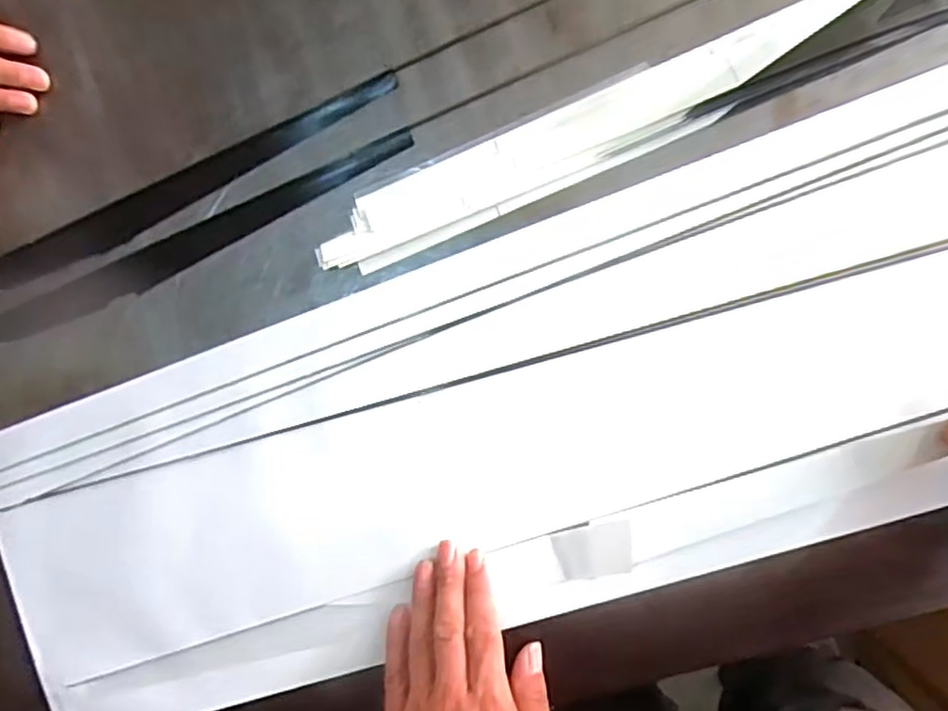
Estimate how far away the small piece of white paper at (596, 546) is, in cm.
43.1
